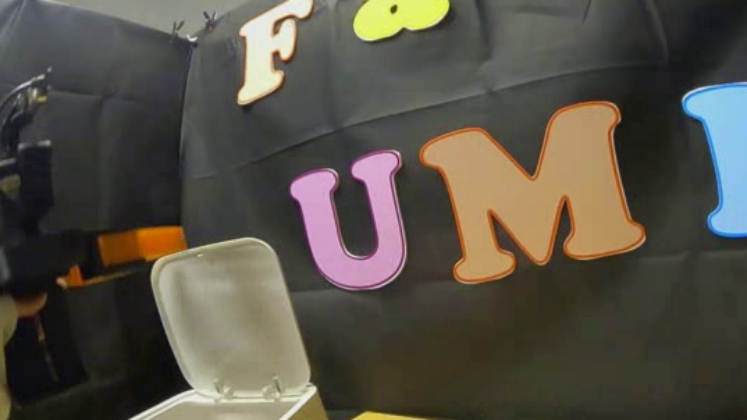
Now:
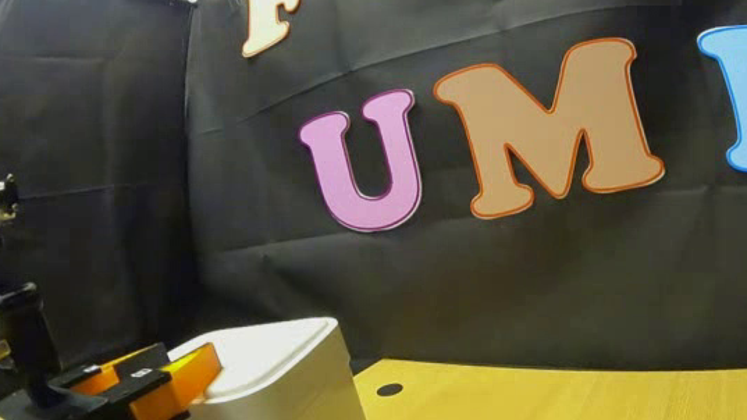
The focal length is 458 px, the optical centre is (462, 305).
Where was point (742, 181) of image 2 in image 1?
[722, 246]
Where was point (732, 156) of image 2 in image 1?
[713, 221]
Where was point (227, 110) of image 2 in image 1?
[221, 157]
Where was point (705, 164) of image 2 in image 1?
[687, 230]
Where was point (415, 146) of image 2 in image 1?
[401, 208]
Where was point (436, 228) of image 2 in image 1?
[420, 290]
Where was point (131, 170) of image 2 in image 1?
[125, 213]
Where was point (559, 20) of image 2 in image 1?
[546, 81]
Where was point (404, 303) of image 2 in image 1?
[388, 361]
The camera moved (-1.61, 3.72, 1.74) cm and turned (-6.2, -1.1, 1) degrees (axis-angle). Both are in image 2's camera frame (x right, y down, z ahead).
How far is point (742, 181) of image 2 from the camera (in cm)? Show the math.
In image 1: (722, 246)
Lens distortion: too large to triangulate
Depth ≈ 61.0 cm
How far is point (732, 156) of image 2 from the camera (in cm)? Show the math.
In image 1: (713, 221)
Lens distortion: too large to triangulate
Depth ≈ 60.5 cm
